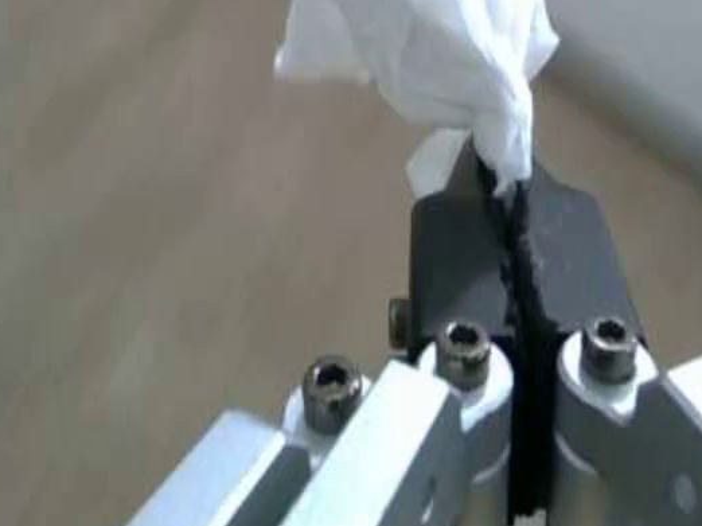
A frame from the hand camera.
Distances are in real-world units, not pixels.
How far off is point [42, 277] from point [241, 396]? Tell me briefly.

Close to 13.4 cm.

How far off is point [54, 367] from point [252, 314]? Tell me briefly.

Close to 12.7 cm.

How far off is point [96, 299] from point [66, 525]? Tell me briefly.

Close to 11.2 cm.

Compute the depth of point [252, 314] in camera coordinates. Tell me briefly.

Looks like 48.3 cm.

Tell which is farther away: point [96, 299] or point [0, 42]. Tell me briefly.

The farther one is point [0, 42].

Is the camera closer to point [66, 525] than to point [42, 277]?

Yes.

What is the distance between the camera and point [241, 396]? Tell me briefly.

About 44.5 cm from the camera.

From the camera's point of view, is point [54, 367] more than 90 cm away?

No.

